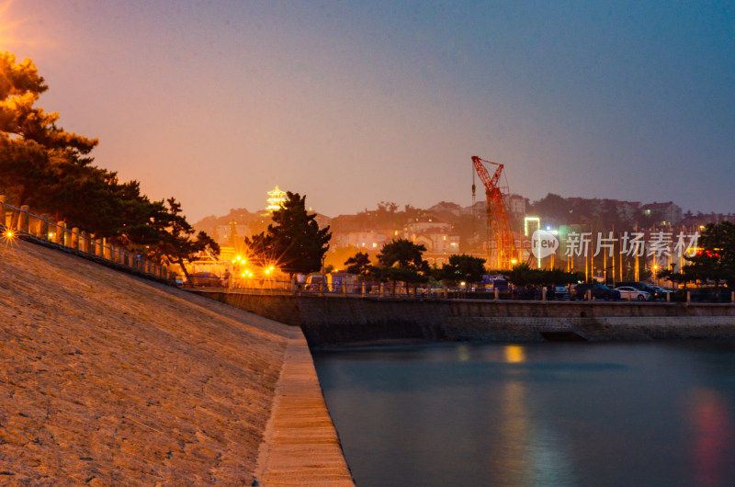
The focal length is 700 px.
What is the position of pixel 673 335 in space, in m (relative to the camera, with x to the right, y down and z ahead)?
(30.50, 9.19, 69.31)

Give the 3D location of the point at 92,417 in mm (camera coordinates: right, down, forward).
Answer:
(-3859, 2442, 9766)

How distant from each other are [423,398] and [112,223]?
29752mm

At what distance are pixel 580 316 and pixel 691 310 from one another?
38.3 ft

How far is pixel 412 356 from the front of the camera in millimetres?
52188

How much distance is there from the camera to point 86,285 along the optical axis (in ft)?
73.2

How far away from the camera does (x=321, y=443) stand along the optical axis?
12.0 meters

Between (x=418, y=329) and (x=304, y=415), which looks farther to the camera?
(x=418, y=329)

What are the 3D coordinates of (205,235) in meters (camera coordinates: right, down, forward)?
(-17.19, -0.83, 73.81)

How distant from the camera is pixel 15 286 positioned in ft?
54.4

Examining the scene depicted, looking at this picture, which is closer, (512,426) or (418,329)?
(512,426)

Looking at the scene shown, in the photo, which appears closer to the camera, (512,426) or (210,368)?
(210,368)

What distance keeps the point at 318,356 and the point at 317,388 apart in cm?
2964

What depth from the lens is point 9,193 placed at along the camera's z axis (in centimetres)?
5800

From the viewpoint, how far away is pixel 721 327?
6938 cm

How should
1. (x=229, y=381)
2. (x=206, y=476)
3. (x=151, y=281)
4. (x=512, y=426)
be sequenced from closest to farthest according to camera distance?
1. (x=206, y=476)
2. (x=229, y=381)
3. (x=512, y=426)
4. (x=151, y=281)

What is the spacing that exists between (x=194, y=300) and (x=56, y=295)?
2142 centimetres

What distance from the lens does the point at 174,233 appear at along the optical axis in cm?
7256

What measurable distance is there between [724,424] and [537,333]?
123ft

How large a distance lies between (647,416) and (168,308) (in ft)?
71.0

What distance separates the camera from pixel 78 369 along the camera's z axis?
38.8ft

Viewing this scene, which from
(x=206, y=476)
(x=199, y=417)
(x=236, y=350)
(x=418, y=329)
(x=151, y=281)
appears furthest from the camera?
(x=418, y=329)

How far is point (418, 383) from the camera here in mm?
39344
